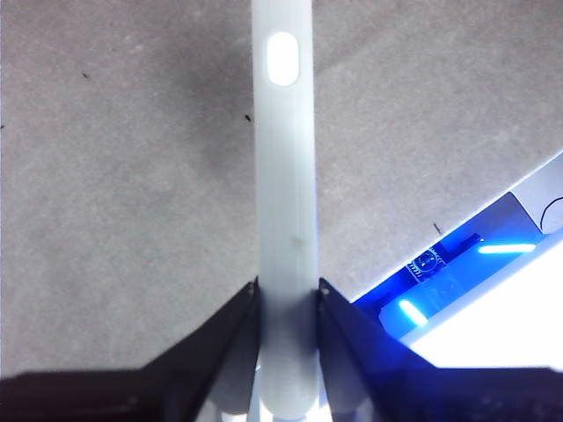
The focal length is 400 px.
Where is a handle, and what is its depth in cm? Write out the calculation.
Location: (283, 176)
Opposite edges: (257, 211), (316, 210)
Size in the image = sqrt((316 - 257)^2 + (211 - 210)^2) = 59 px
Real size ≈ 1.7 cm
Distance = focal length * real size / size in the image = 400 * 1.7 / 59 = 11.5 cm
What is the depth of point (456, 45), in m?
0.29
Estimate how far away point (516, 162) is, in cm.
28.6
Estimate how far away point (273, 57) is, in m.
0.11
